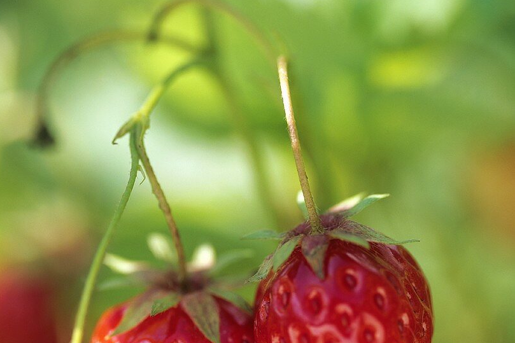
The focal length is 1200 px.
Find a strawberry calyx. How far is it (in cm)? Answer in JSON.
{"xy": [320, 240], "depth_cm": 14.1}
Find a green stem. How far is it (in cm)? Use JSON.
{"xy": [86, 301], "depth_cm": 14.8}
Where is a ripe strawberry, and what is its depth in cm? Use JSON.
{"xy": [345, 319], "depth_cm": 13.9}
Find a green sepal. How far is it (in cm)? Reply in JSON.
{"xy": [372, 234], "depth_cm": 14.2}
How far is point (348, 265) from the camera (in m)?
0.140
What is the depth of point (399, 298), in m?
0.140
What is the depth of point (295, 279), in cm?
14.2
